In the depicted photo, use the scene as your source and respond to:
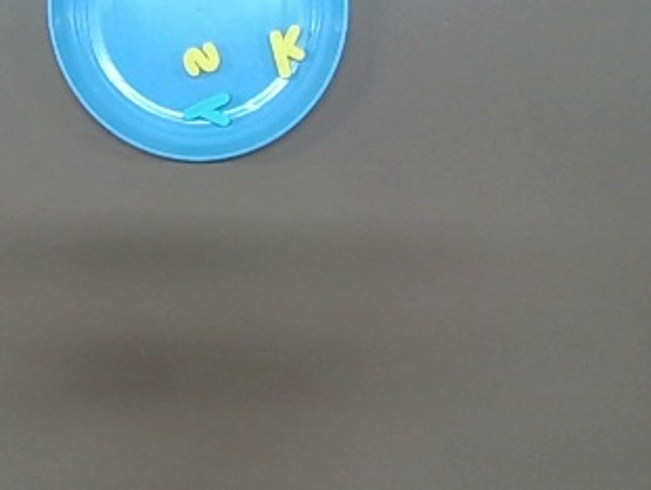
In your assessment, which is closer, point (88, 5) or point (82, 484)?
point (88, 5)

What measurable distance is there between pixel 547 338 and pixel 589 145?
14.7 centimetres

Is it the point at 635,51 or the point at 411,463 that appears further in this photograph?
the point at 411,463

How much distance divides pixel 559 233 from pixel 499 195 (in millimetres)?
55

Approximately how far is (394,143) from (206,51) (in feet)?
0.486

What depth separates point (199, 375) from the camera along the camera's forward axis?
23.94 inches

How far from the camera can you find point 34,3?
52.9 cm

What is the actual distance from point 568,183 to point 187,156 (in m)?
0.277

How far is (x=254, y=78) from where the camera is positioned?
55.5 centimetres

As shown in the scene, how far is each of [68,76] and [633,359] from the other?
18.46 inches

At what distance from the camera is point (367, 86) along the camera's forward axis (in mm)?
574

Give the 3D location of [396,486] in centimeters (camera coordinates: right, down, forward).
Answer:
(5.4, 19.0, 65.1)

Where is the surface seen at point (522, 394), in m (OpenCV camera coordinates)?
(0.149, 0.115, 0.646)

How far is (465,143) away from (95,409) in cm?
33.8

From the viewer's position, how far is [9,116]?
54.4 cm

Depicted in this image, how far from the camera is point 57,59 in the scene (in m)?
0.540

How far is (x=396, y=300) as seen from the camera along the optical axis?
0.615 metres

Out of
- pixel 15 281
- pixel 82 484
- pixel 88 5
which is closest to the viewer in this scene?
pixel 88 5

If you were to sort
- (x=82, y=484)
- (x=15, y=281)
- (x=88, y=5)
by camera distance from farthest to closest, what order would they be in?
(x=82, y=484)
(x=15, y=281)
(x=88, y=5)

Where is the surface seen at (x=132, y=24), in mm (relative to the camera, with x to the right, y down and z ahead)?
(-131, -150, 535)

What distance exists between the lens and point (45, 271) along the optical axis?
57.3 cm

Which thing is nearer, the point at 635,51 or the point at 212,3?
the point at 212,3

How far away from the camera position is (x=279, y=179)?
22.88 inches
